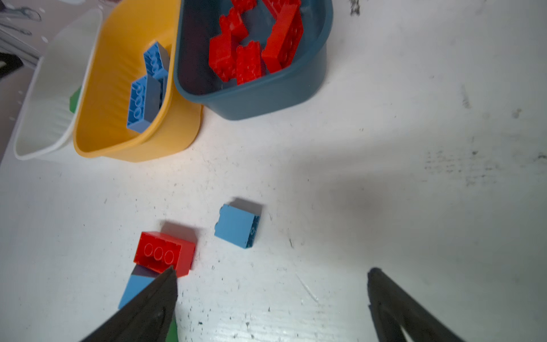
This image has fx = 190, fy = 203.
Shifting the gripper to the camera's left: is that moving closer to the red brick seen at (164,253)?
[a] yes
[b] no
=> [a] yes
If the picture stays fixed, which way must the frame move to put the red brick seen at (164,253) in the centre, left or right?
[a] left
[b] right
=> [a] left
